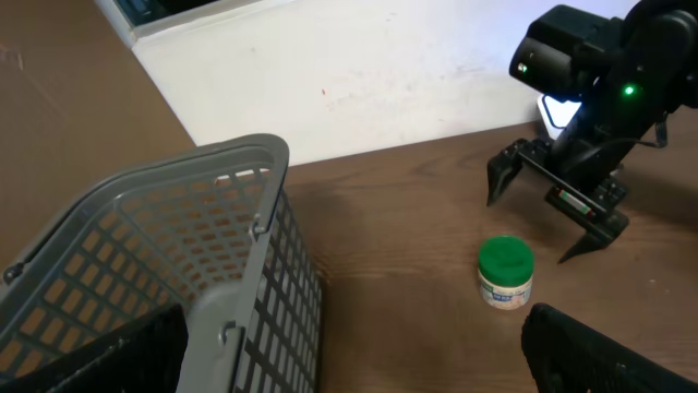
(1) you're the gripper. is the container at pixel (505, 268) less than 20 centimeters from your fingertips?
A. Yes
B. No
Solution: B
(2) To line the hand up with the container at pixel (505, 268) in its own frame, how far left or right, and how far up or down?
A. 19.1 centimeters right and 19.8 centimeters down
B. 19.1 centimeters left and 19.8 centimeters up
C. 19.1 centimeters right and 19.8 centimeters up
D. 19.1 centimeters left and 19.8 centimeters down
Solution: A
